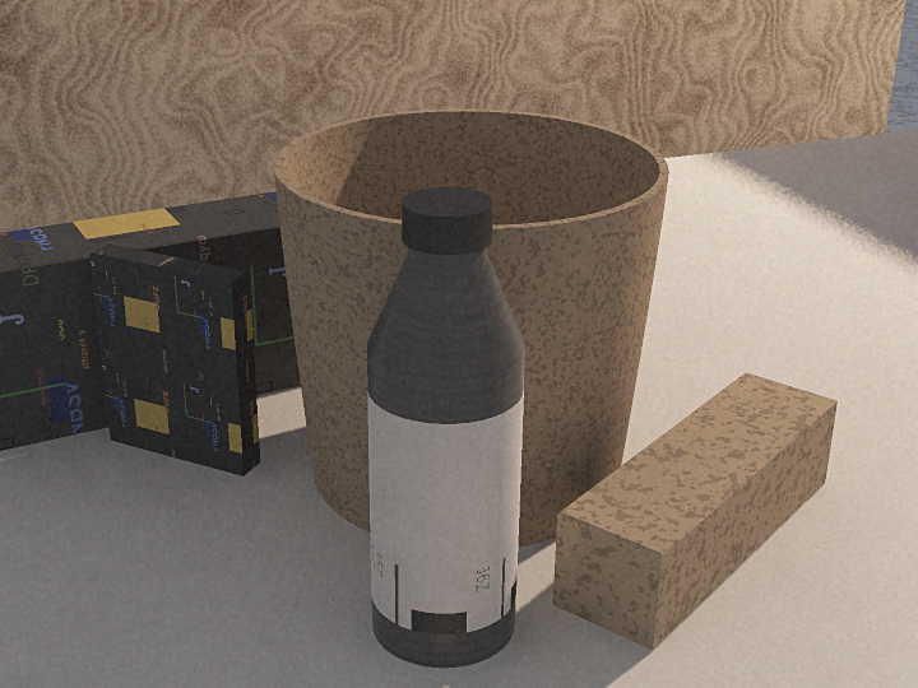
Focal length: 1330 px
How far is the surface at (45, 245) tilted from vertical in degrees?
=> 90 degrees
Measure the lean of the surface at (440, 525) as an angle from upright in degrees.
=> 0 degrees
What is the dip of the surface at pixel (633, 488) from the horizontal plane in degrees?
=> 0 degrees
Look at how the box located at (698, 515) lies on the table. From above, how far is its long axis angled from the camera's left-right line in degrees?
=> 52 degrees
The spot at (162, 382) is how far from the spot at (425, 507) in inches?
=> 8 inches
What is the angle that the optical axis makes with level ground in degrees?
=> 25 degrees
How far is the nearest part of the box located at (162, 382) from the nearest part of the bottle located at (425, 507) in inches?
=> 4 inches
